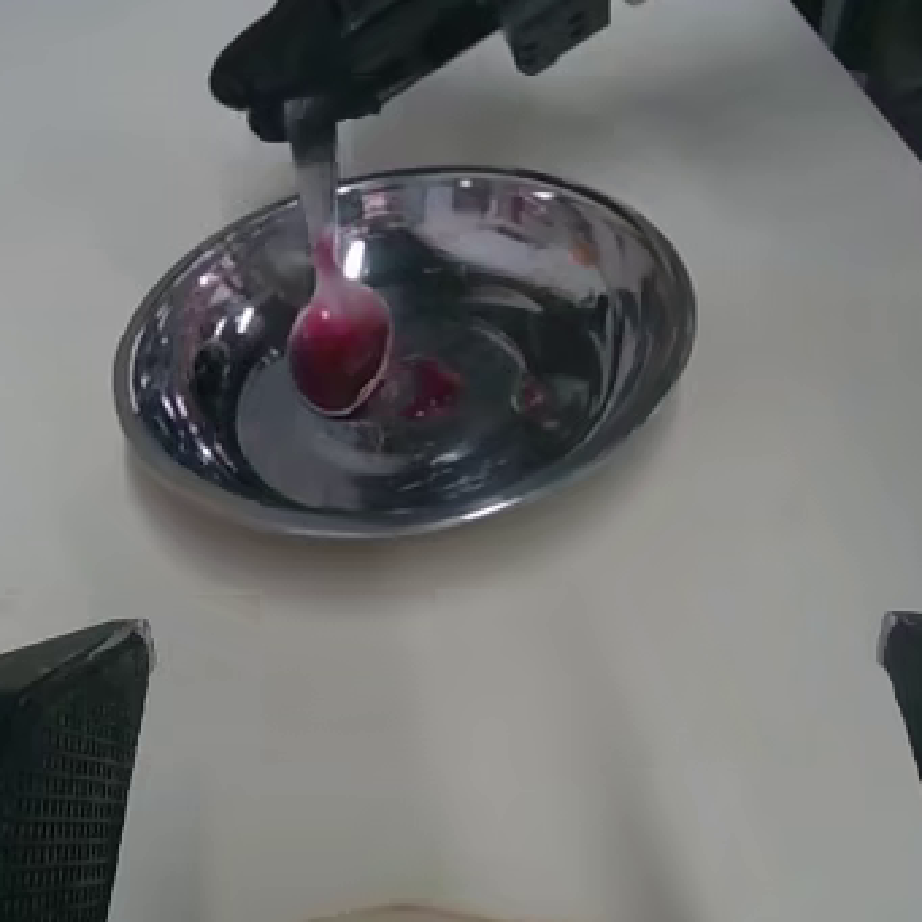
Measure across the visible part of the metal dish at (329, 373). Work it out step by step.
Actual size ≈ 13.5 cm
Endpoints: (125, 429), (686, 277)
Apparent size = √((686 - 125)² + (429 - 277)²) = 581 px
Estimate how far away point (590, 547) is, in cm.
23.2
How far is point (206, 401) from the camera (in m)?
0.261
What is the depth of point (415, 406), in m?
0.269
